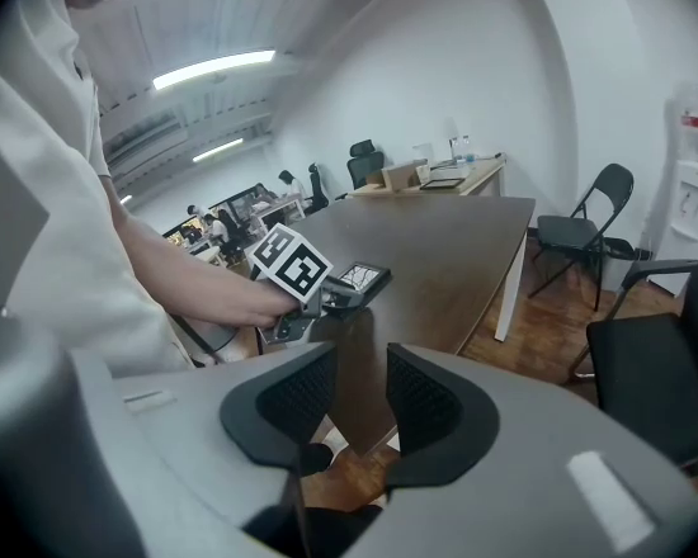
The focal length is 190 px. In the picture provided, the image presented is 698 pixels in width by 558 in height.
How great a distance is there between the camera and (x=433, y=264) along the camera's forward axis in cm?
36.5

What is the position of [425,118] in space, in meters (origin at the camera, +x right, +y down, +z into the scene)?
(0.629, -1.356, 1.227)

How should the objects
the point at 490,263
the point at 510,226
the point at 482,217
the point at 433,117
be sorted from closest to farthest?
the point at 490,263 → the point at 510,226 → the point at 482,217 → the point at 433,117

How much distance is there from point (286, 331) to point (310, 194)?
144.31 inches

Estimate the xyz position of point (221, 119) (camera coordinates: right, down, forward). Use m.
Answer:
(-2.502, -2.913, 2.608)

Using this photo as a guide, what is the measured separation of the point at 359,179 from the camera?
201.7 centimetres

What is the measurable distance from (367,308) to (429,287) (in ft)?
0.39

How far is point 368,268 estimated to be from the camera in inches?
17.08

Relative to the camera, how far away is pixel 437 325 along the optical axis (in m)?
0.26

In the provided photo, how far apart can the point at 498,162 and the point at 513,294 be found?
91.7 cm

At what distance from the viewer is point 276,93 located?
2.52 metres

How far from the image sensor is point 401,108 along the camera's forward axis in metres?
1.32

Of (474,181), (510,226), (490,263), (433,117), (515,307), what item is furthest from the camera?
(433,117)

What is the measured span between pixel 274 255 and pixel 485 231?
44.5cm

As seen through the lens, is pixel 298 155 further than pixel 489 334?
Yes

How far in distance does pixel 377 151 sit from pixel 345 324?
2.14 m

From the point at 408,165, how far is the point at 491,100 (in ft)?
2.90

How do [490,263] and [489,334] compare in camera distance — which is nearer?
[490,263]

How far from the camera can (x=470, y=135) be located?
1.06 m

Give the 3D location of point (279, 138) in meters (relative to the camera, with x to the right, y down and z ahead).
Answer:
(-1.520, -2.900, 3.360)

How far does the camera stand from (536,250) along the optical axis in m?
1.10

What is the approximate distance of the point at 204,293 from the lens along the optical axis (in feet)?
0.69

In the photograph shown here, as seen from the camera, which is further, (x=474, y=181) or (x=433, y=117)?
(x=433, y=117)
